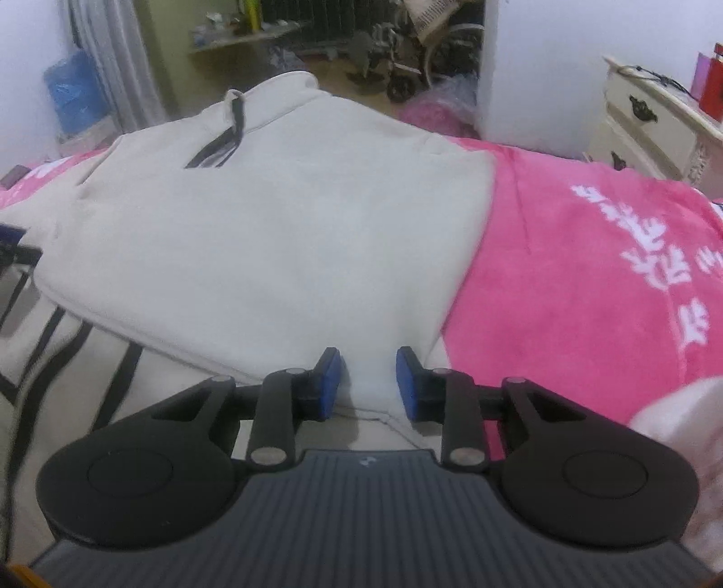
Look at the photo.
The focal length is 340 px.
Can you tell how far the spot at pixel (387, 80) is from the camera (centimeters)? Tell me briefly. 172.6 centimetres, roughly.
Estimate depth: the spot at pixel (113, 116). I need it in centimeters. Tell me briefly. Approximately 114.8 centimetres.
Estimate the distance from the camera to the spot at pixel (144, 395). I need it in centimeters. Tell me briefly. Depth: 15.7 centimetres.
Compute the norm of the vector from the spot at pixel (505, 49) to the spot at pixel (497, 325). I need it in centimeters. Tell me briefly. Approximately 117.5 centimetres.
Give an estimate of the distance between the spot at pixel (387, 80) and the spot at pixel (212, 118). I need it in centimeters. Tell me briefly. That's roughly 173.6 centimetres.
